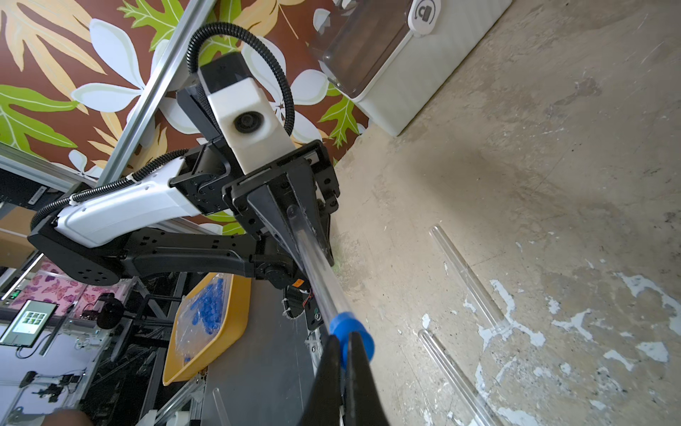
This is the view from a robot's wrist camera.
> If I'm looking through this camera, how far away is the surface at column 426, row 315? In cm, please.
32.5 centimeters
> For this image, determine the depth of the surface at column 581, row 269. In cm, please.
23.6 centimeters
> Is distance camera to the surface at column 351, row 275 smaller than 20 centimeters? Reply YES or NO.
NO
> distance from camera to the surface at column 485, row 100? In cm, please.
39.9 centimeters
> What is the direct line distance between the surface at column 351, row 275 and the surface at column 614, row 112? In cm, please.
40.3 centimeters
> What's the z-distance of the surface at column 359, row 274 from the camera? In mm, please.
439 millimeters
